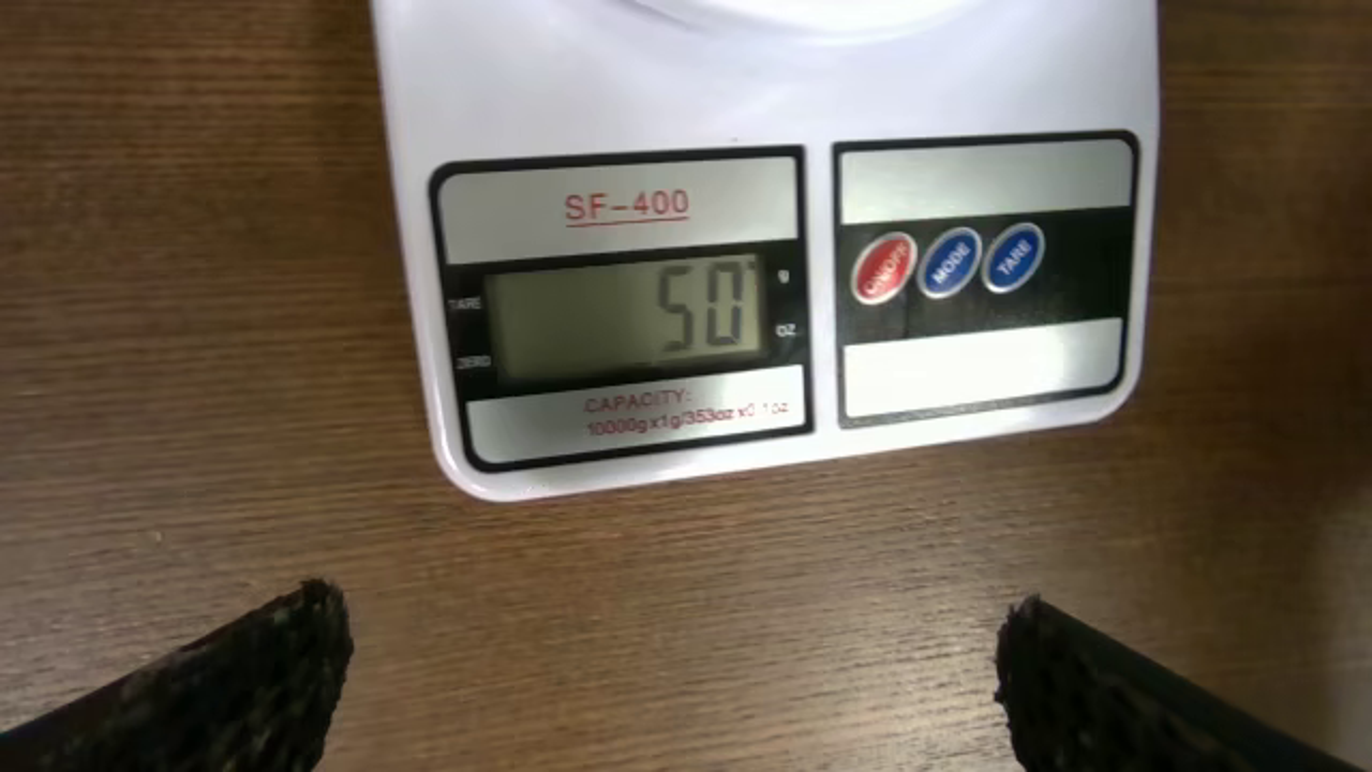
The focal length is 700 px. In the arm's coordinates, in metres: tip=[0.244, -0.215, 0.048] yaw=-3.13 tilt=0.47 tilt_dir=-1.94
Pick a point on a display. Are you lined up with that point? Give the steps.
Display: pixel (669, 312)
Spot straight below the gripper: (633, 535)
Gap right in the picture ~ 0.004 m
Gap up in the picture ~ 0.047 m
Picture right, in the arm's axes = (cos(yaw), sin(yaw)) = (cos(-3.13), sin(-3.13)) = (-1.000, -0.012)
Picture up, in the arm's axes = (-sin(yaw), cos(yaw)) = (0.012, -1.000)
Move = gap right * picture right + gap up * picture up = 0.004 * (-1.000, -0.012) + 0.047 * (0.012, -1.000) = (-0.003, -0.047) m
New position = tip + move = (0.244, -0.215) + (-0.003, -0.047) = (0.241, -0.262) m
Length of the move = sqrt((-0.003)**2 + (-0.047)**2) = 0.047 m
Lined up (within 0.02 m)? 0.047 >= 0.02, so no
